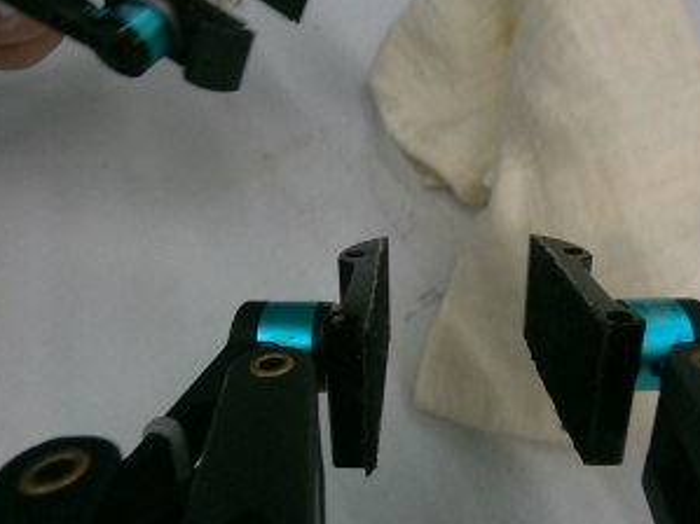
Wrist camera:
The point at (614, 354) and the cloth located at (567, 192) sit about 93 millimetres from each other.
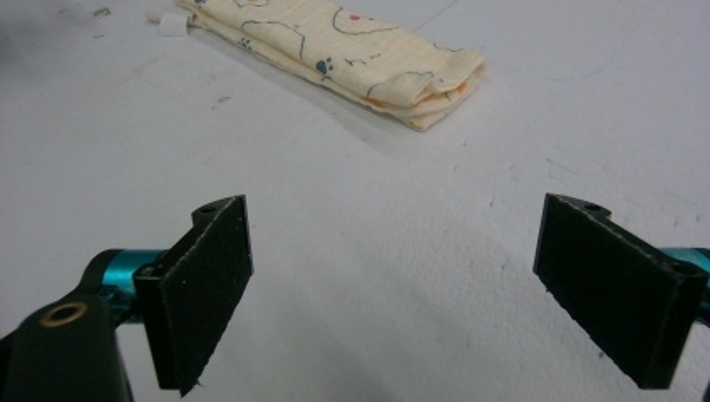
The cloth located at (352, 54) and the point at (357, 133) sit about 57 millimetres from each other.
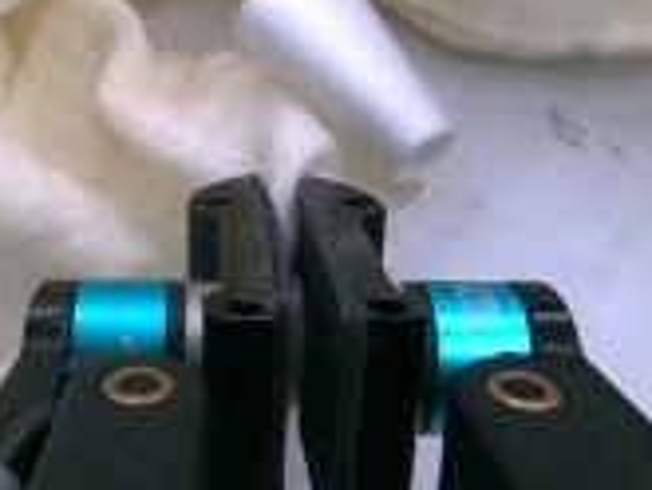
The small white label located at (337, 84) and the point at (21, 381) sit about 84 millimetres from each other.
